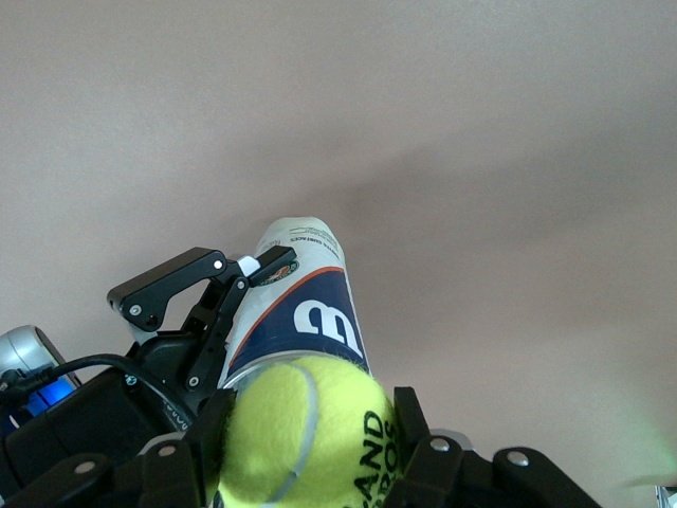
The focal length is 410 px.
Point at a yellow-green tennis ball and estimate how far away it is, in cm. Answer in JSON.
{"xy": [311, 433], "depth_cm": 11.5}
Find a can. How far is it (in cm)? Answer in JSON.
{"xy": [299, 314], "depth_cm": 18.1}
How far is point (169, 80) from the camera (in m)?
0.388
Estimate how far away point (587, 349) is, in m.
0.458
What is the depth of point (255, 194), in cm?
42.7
